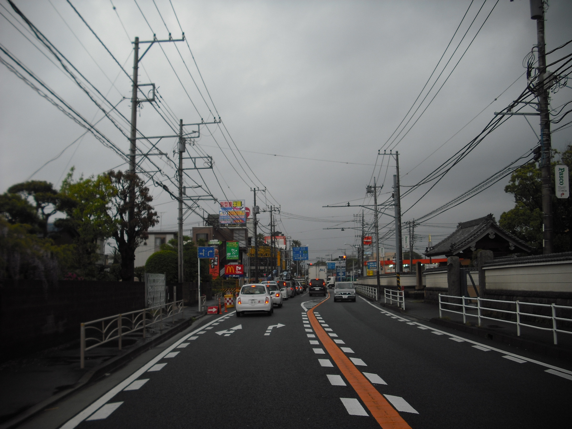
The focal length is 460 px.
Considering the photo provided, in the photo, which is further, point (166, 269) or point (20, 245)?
point (166, 269)

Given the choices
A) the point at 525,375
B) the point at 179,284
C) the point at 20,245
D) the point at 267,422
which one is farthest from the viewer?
the point at 179,284

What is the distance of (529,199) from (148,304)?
89.7 ft

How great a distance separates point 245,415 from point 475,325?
11223 millimetres

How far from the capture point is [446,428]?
5098 mm

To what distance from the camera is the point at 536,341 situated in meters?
10.6

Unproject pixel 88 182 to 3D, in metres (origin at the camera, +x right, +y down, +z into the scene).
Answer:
(-8.43, -1.38, 19.48)

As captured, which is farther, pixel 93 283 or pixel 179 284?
pixel 179 284

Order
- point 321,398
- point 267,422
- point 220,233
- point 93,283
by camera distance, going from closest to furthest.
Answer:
1. point 267,422
2. point 321,398
3. point 93,283
4. point 220,233

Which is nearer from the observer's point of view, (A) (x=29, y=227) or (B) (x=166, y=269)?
(A) (x=29, y=227)

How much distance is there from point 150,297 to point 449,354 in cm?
1607

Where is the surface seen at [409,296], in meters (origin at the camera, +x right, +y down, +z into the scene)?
(10.55, 6.97, 39.03)

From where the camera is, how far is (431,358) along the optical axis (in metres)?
9.68

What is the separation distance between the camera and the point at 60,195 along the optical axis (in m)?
12.4

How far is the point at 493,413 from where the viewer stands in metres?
5.70

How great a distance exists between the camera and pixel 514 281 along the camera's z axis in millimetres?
16938

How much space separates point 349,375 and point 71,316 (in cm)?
893

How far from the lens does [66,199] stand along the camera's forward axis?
13.0m

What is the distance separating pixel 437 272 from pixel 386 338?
54.6ft

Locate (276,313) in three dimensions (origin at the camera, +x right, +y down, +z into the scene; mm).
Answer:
(-519, 5213, 24109)

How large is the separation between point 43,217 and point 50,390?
526 centimetres

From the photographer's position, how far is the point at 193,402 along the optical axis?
20.7ft

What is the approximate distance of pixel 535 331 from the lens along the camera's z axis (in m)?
12.9
